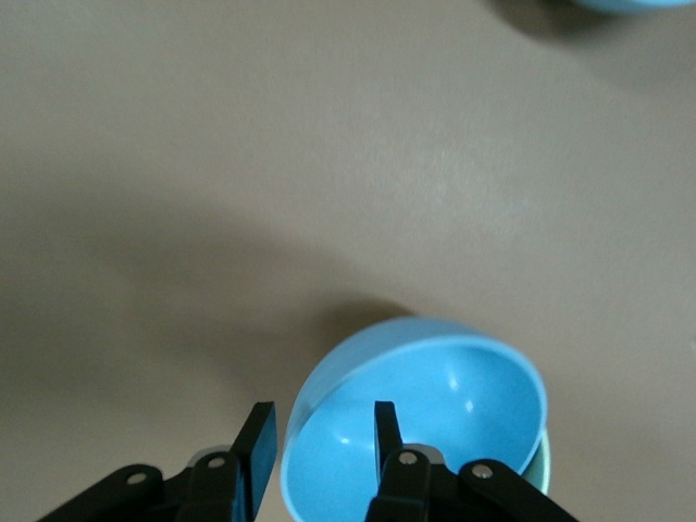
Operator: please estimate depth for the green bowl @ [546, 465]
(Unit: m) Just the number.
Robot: 0.235
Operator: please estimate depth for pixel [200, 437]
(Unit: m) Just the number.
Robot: 0.275
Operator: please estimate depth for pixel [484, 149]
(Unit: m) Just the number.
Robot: 0.258
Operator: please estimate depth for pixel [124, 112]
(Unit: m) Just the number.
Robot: 0.237
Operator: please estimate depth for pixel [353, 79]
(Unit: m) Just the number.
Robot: 0.245
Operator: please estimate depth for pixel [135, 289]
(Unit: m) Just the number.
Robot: 0.255
